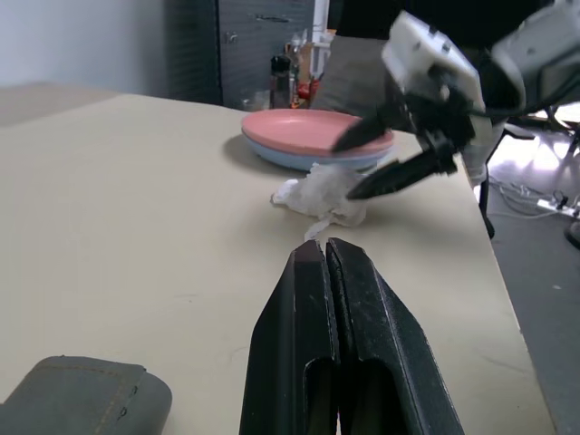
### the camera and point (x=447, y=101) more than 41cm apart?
no

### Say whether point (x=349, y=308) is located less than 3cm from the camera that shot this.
no

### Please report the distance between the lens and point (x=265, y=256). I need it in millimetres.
Maybe 268mm.

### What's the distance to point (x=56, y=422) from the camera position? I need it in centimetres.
Somewhere near 12.9cm.

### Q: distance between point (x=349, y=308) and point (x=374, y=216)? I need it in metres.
My estimate is 0.281m.

